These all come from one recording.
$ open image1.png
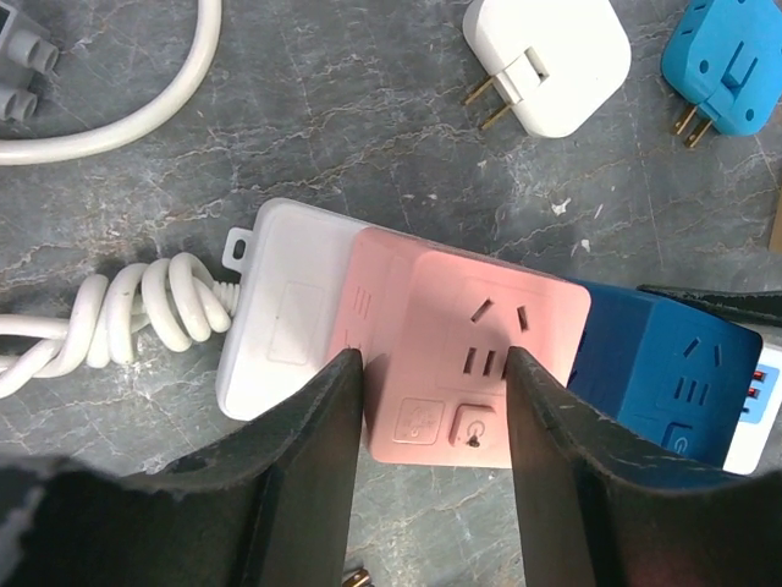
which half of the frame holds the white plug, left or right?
right
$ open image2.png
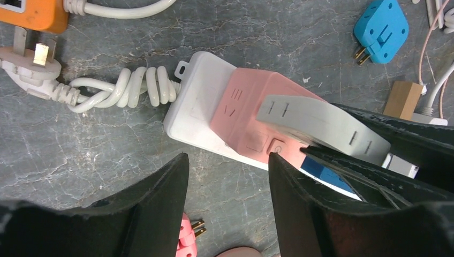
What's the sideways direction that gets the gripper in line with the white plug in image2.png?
left
